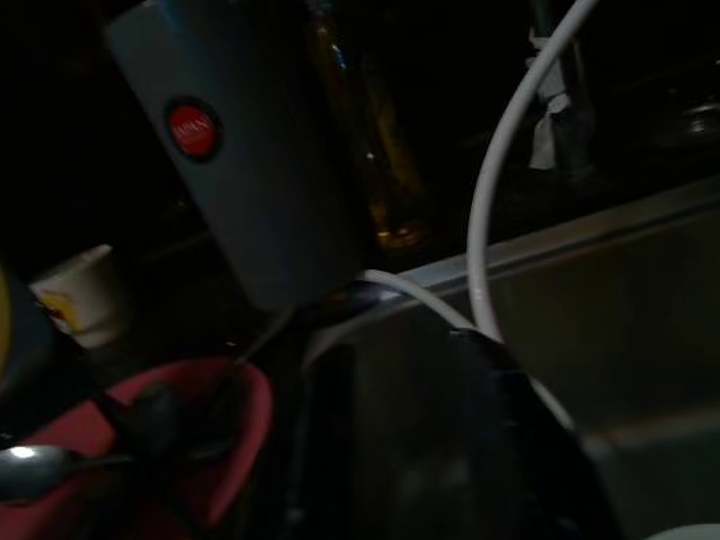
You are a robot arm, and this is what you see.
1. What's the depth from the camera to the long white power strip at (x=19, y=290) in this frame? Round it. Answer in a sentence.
I can't see the long white power strip here.
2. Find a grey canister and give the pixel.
(x=259, y=161)
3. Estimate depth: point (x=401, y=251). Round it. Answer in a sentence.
From the lens, point (x=401, y=251) is about 45 cm away.
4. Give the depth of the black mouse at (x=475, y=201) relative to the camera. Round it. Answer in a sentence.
I can't tell, because I don't see any black mouse.
